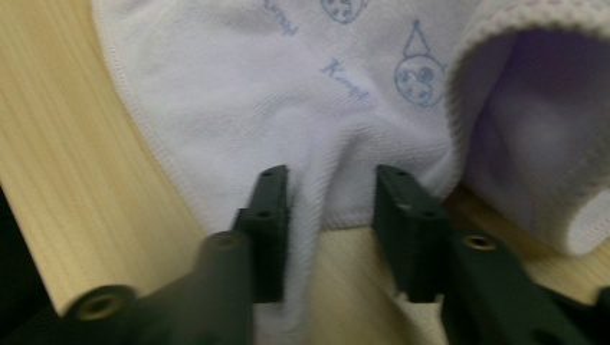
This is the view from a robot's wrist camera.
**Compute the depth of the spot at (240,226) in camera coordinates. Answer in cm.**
Estimated at 7.4 centimetres.

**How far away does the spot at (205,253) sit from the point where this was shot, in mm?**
I'd say 65 millimetres.

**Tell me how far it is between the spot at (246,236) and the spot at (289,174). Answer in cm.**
roughly 4.2 centimetres

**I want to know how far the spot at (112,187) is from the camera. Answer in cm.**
Looks like 13.4 centimetres.

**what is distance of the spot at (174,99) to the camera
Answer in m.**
0.127 metres, roughly.

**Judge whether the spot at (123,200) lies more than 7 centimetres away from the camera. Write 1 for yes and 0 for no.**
1

